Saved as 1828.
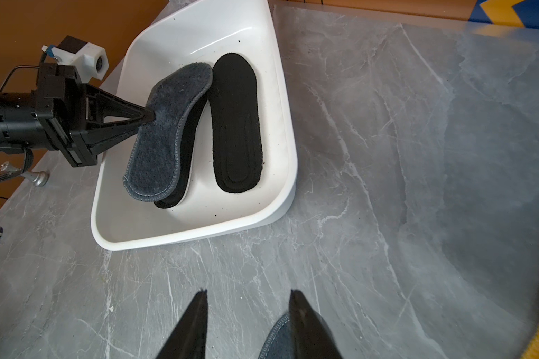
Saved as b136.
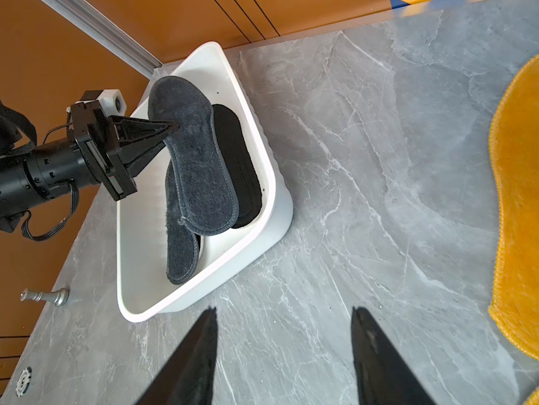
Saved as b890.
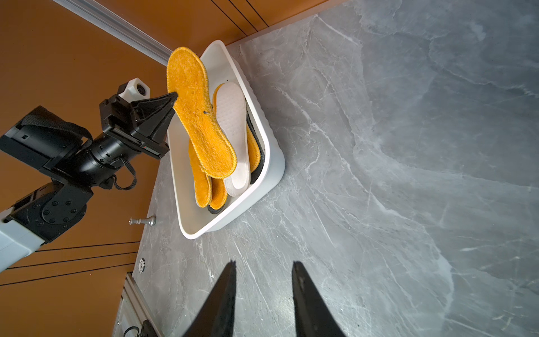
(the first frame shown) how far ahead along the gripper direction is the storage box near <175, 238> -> I'd say 0.111 m.
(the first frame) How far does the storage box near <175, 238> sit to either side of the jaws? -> Looks like 0.072 m left.
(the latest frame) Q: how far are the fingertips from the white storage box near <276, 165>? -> That's about 0.196 m.
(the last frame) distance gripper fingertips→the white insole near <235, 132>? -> It measures 0.302 m.
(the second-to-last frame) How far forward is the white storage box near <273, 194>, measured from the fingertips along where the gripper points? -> Around 0.178 m to go.
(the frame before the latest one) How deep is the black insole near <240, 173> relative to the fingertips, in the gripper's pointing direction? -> 0.293 m along the approach axis.
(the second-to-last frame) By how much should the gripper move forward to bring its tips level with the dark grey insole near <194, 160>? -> Roughly 0.247 m.
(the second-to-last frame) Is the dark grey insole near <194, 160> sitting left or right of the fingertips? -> Left, no doubt.
